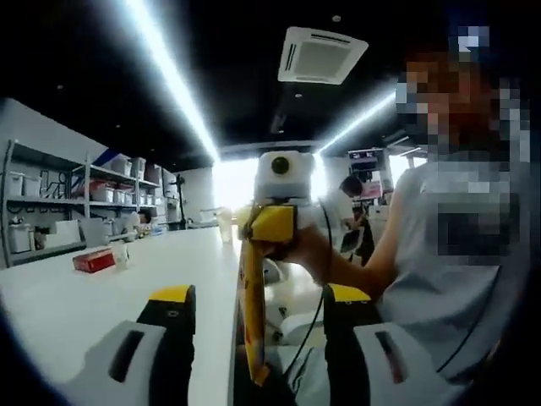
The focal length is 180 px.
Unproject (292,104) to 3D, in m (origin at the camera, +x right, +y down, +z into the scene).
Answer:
(0.499, -1.879, 2.949)

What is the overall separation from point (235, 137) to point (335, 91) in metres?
2.614

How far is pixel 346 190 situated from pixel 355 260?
2.984 feet

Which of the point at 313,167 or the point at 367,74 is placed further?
the point at 367,74

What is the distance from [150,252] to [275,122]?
3614 mm

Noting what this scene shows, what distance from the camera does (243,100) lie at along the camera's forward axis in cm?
269.7

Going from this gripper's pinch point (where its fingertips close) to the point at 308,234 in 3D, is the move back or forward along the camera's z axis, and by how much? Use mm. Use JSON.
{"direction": "forward", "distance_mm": 140}

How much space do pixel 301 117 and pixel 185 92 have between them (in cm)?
243.6

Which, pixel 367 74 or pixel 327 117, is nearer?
pixel 367 74

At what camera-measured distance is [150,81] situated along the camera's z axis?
1620mm

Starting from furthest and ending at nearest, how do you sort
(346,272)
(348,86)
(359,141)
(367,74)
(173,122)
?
(359,141) → (173,122) → (348,86) → (367,74) → (346,272)

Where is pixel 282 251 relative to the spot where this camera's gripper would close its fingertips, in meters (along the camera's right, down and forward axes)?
(0.026, 0.016, 0.125)

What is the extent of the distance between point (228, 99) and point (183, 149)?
2.204 m

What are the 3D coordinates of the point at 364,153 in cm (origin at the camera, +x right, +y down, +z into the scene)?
(154.4, -80.8, 242.0)

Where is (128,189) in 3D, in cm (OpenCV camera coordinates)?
(-309.0, -36.0, 312.6)

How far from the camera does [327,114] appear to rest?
3.334m

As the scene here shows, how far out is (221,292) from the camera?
13.07 inches

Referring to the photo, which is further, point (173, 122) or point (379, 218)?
point (173, 122)

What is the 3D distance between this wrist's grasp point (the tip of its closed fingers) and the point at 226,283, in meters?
0.298

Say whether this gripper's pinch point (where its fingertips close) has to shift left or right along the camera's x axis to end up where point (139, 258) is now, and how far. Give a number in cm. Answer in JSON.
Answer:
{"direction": "left", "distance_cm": 56.1}

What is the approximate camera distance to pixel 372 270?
33.7 cm

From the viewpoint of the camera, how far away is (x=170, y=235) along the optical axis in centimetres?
152.8

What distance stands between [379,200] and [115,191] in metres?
4.429

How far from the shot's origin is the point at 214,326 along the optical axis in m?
0.207

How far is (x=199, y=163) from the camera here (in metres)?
5.100

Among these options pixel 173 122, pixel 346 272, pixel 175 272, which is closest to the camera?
pixel 346 272

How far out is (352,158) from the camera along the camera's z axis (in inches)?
98.38
